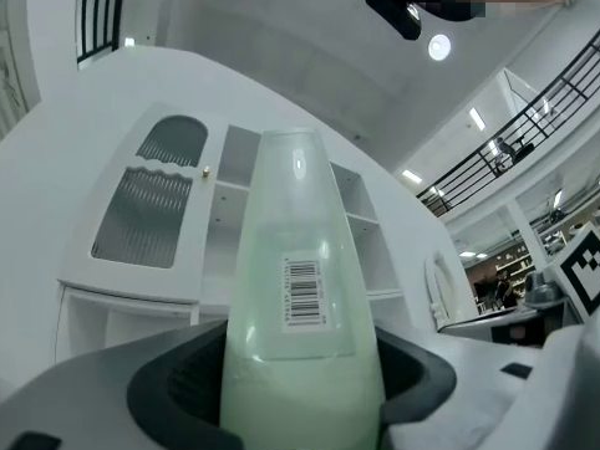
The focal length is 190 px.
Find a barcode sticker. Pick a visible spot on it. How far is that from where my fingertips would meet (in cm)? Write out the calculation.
Where the fingertips would meet: at (309, 313), depth ≈ 11.0 cm
Barcode sticker: at (303, 282), depth ≈ 9.4 cm
Ahead = object depth - fingertip depth = 9.4 - 11.0 = -1.6 cm
Right of the fingertips ≈ -0.4 cm
Down from the fingertips ≈ -2.5 cm
Total distance = sqrt(ahead^2 + right^2 + down^2) = sqrt((-1.6)^2 + (-0.4)^2 + (-2.5)^2) = 3.0 cm
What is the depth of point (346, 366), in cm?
6.7
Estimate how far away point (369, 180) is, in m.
1.512
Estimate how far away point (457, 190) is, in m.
3.835
